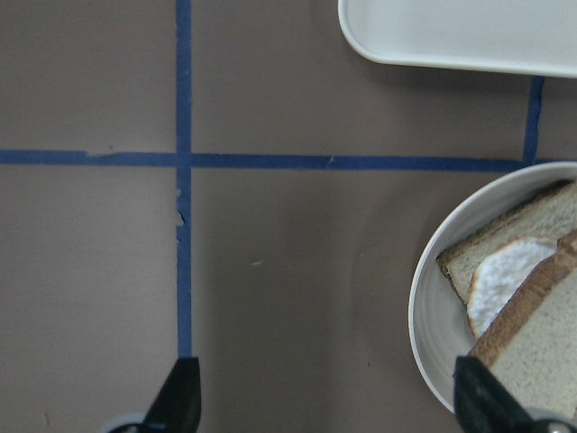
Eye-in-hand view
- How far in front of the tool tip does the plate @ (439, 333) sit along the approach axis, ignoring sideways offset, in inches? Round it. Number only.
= 5
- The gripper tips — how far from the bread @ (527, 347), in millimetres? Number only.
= 169
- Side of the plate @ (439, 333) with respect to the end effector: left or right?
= right
